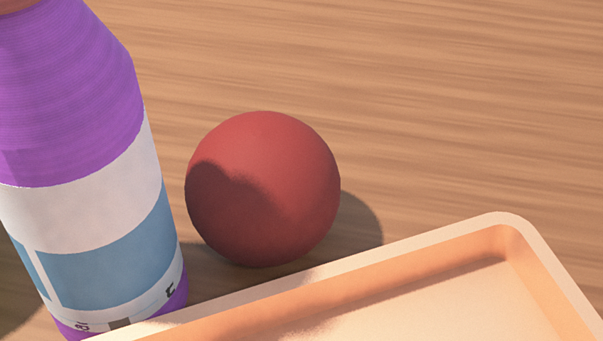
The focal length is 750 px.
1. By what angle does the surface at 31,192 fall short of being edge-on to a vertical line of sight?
0 deg.
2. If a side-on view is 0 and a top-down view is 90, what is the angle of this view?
47 deg.
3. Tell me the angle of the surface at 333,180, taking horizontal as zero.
67 deg.
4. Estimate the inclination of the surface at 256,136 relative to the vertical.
86 deg.
